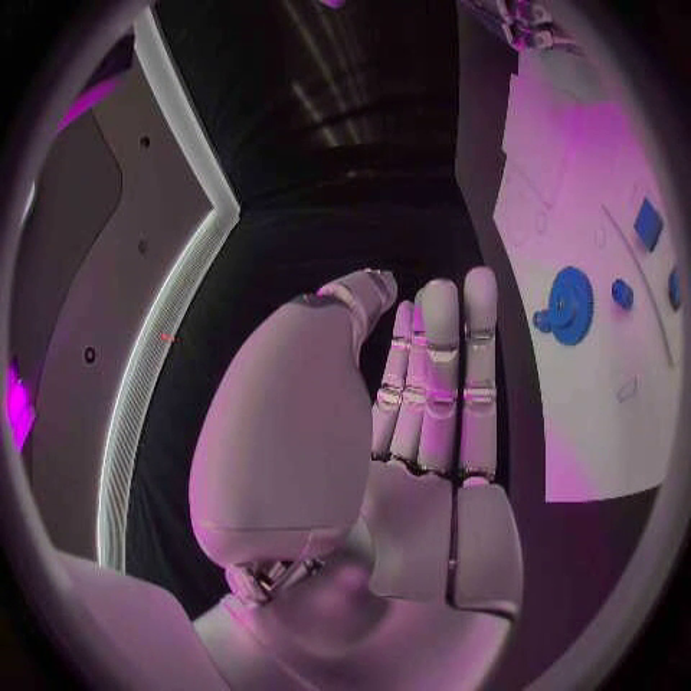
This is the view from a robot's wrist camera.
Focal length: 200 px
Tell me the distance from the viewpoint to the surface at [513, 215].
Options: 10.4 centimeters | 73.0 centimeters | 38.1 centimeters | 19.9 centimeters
19.9 centimeters
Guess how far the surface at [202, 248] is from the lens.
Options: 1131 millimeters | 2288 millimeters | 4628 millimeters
1131 millimeters
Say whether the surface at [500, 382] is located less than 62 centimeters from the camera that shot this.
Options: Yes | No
Yes
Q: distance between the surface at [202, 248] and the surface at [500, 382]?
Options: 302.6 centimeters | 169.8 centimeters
169.8 centimeters
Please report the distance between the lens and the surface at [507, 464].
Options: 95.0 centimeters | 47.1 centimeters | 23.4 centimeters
23.4 centimeters
